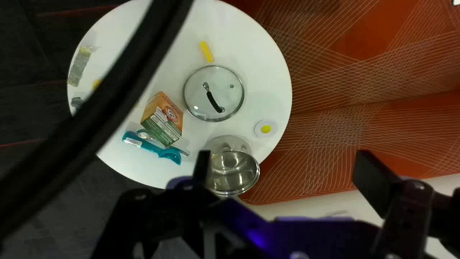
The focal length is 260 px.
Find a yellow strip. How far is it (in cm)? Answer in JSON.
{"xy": [206, 51], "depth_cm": 65.0}
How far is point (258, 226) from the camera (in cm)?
8.4
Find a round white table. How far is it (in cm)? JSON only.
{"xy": [259, 65], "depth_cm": 69.3}
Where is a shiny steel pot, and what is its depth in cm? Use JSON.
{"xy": [235, 173], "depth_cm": 80.9}
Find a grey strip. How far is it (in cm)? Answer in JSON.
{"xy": [78, 70], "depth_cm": 64.3}
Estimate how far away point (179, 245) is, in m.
2.131
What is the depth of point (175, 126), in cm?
64.4
